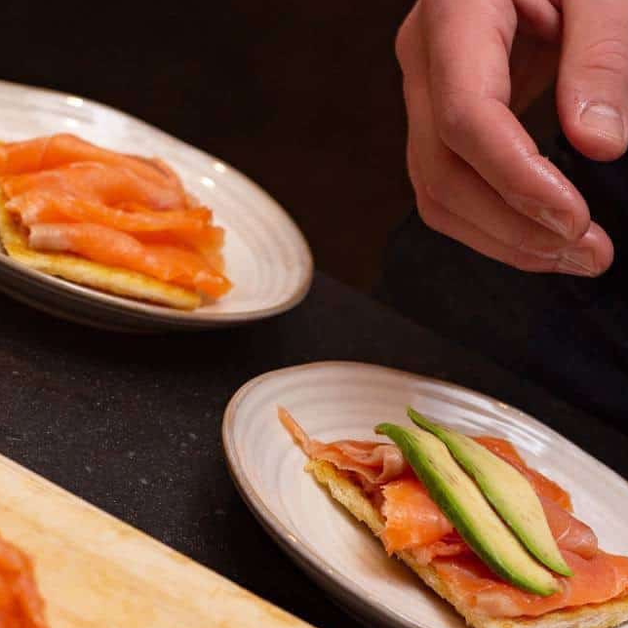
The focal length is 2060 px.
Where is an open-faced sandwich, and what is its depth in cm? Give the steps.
Position in the image: (479, 529)
Edge pixels: (282, 410), (626, 620)
Size in the image = sqrt((626 - 282)^2 + (620 - 410)^2) = 403 px
Real size ≈ 14.1 cm
Depth = focal length * real size / size in the image = 2060 * 14.1 / 403 = 72.1 cm
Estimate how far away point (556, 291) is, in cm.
93.4
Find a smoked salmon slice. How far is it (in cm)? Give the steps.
Position in the image: (452, 550)
Edge pixels: (281, 422), (625, 594)
Size in the image = sqrt((625 - 281)^2 + (594 - 422)^2) = 385 px
Real size ≈ 13.4 cm
Depth = focal length * real size / size in the image = 2060 * 13.4 / 385 = 71.7 cm
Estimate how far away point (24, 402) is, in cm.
72.3
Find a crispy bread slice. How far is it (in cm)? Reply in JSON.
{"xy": [480, 620], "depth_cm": 69.5}
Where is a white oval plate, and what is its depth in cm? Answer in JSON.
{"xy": [390, 579], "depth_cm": 70.8}
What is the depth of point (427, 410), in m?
0.807
